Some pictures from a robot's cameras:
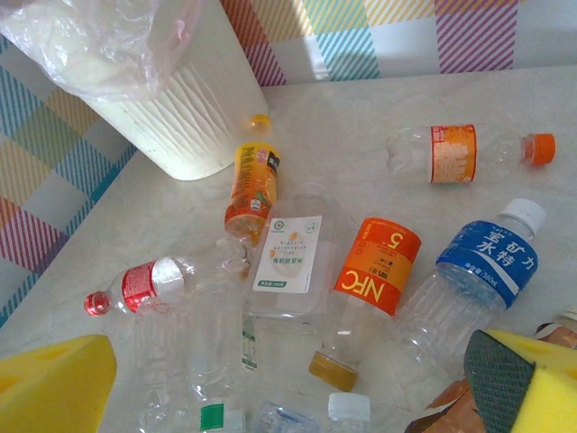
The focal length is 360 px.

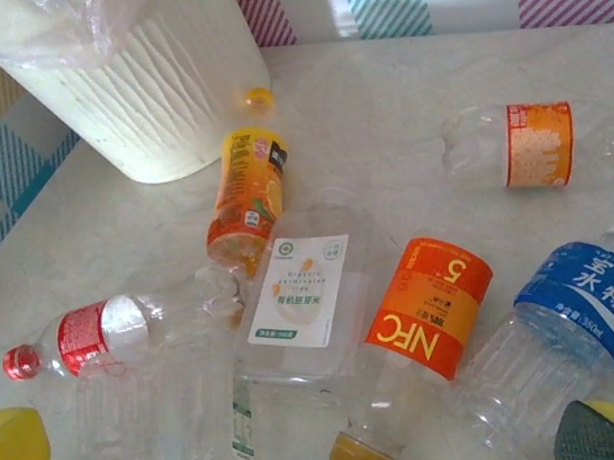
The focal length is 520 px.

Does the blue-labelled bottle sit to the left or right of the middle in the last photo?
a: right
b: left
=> a
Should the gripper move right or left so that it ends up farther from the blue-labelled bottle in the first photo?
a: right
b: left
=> b
